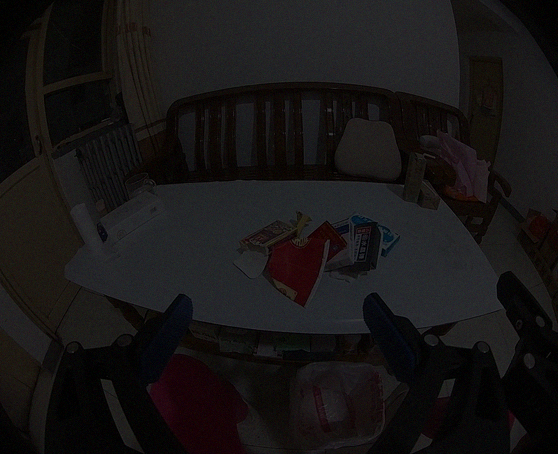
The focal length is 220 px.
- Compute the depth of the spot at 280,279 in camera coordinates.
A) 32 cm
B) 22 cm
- A)
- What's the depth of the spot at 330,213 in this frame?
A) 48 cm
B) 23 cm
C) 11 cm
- A)
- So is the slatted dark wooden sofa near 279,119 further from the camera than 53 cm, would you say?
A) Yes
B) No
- A)
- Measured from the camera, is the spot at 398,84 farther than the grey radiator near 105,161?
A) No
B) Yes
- B)
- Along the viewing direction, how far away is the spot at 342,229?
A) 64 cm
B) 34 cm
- B)
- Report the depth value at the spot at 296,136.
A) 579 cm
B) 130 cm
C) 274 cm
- B)
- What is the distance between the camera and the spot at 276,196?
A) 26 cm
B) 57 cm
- B)
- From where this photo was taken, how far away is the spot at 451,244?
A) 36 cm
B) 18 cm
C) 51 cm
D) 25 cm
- A)
